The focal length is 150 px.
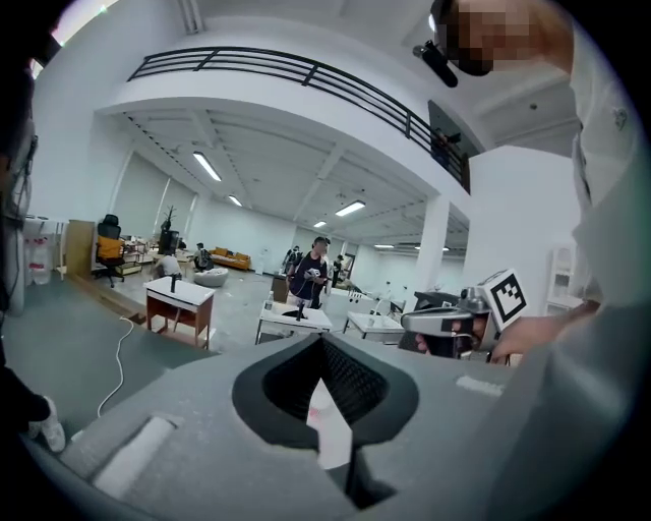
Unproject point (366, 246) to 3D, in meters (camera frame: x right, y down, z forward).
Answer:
(1.554, -0.393, 5.210)

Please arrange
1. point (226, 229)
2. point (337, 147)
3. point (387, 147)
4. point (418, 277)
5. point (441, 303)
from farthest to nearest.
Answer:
point (226, 229), point (418, 277), point (337, 147), point (387, 147), point (441, 303)

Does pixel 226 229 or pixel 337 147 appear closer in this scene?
pixel 337 147

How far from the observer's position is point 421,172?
64.24 inches

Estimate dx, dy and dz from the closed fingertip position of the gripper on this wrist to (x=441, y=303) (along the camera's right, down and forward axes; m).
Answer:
(1.037, 0.346, 1.000)

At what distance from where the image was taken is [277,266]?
5477 mm

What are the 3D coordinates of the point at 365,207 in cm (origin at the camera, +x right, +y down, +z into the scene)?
(111.5, -130.5, 373.5)

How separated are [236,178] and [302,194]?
187.2 centimetres

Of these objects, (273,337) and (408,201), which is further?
(408,201)

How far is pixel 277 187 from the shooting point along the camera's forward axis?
3766 millimetres

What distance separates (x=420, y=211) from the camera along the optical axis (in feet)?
8.915

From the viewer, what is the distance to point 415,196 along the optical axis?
2548mm

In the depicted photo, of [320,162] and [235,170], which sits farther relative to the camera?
[235,170]

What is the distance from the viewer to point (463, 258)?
12.437 feet

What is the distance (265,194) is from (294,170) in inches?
82.37

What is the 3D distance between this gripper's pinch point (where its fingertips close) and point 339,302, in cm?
423.1

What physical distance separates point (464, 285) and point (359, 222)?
10.970 feet

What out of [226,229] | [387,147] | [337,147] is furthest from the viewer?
[226,229]

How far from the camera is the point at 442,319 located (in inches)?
6.84

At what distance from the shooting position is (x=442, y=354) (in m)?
0.174

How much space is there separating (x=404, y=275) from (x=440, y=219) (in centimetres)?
362.8

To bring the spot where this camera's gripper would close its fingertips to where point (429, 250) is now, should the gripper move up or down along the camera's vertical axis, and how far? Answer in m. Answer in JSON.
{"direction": "up", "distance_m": 0.150}

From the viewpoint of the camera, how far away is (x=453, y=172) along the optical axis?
7.088 ft

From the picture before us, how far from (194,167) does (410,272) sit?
24.153ft

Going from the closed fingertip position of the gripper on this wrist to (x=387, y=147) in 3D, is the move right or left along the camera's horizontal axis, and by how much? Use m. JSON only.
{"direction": "right", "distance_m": 0.736}

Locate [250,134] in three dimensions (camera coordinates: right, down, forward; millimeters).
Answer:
(-1096, -1899, 1859)

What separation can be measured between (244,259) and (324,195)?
364.3cm
